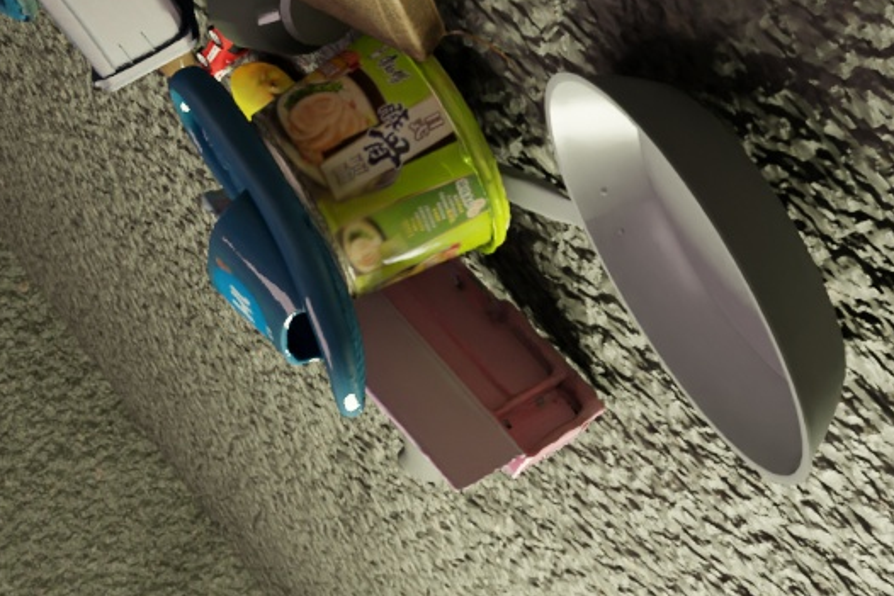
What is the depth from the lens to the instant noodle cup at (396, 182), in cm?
86.5
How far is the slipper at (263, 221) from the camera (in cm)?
82.4
